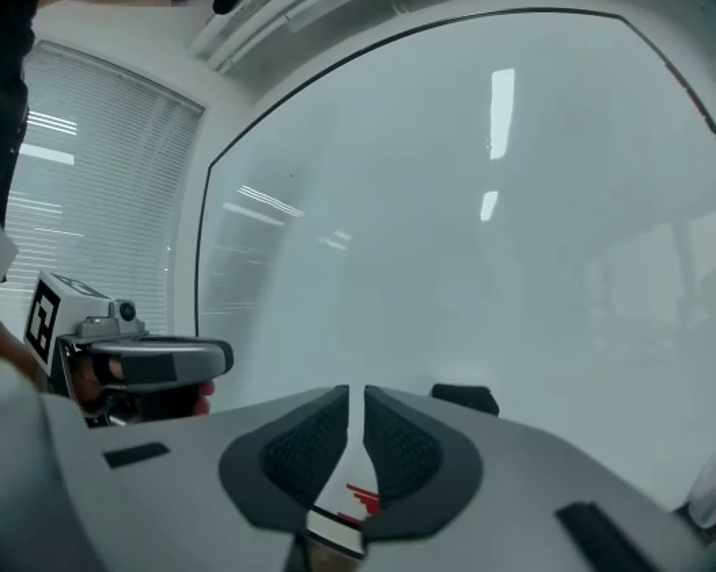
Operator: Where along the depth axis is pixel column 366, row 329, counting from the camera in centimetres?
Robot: 25.3 cm.
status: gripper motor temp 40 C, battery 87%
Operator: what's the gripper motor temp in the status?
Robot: 40 C
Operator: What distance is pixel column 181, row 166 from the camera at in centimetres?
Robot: 73.4 cm.
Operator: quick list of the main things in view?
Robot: whiteboard, window blinds, gripper jaws, hand-held device, ceiling light reflections
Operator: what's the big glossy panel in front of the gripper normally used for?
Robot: writing and drawing with markers
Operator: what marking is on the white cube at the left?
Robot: black and white square fiducial-style tag
